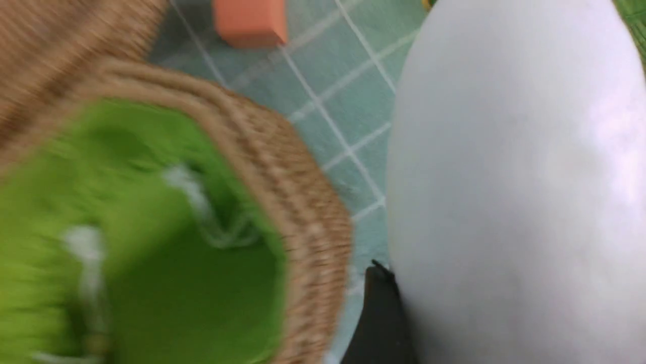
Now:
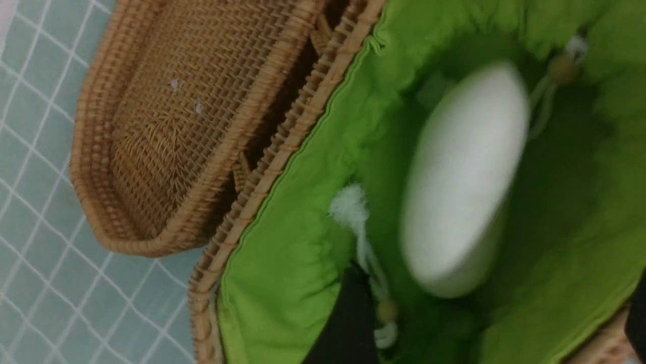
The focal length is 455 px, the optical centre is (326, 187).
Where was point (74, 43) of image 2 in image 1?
out of view
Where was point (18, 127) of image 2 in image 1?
out of view
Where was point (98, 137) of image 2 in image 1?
out of view
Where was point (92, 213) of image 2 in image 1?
out of view
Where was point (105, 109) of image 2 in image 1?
out of view
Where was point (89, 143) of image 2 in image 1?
out of view
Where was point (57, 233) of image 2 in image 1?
out of view
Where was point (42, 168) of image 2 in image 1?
out of view
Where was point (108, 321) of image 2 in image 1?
out of view
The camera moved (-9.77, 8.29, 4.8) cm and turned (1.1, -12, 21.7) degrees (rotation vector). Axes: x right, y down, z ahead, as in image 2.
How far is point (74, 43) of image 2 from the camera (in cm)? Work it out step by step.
Same point in image 1: out of view, so can't triangulate
Depth by eye ≈ 40.7 cm
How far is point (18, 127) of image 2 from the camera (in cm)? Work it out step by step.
Same point in image 1: out of view, so can't triangulate
Depth by eye ≈ 44.2 cm
